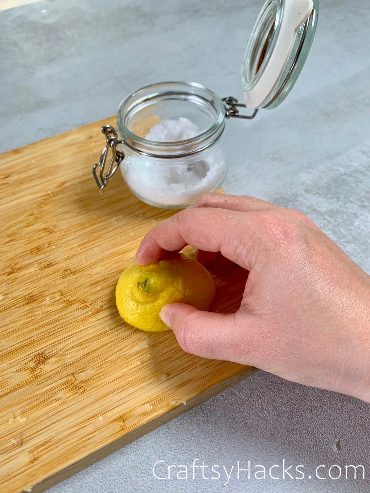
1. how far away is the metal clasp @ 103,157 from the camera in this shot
Approximately 52.7 centimeters.
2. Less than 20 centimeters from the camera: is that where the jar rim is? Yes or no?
no
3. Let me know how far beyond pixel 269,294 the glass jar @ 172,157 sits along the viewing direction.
Looks like 9.5 centimeters.
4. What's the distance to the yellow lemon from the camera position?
Maybe 46.5 centimeters.
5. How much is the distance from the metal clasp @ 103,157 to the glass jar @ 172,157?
Estimated: 5.4 centimeters.
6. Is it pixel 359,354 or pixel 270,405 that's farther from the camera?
Pixel 270,405 is more distant.
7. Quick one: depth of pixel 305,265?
The camera is 41.9 centimeters from pixel 305,265.
